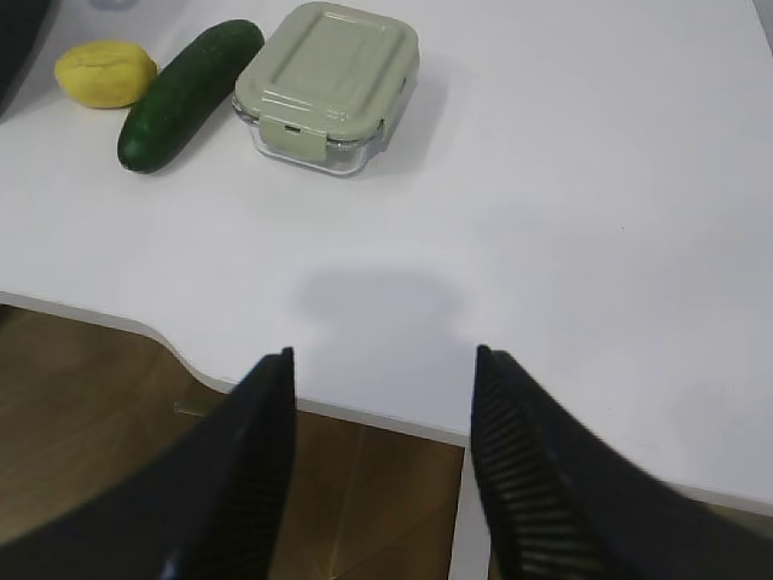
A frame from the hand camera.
Prompt: How far ahead of the fingertips, along the gripper's axis, is the cucumber at <189, 90>?
[A] 13.4 inches
[B] 3.1 inches
[C] 6.5 inches
[D] 1.5 inches
Response: [A] 13.4 inches

Prompt: Please say if the cucumber at <189, 90> is on the left or right of the tool.
[A] right
[B] left
Response: [B] left

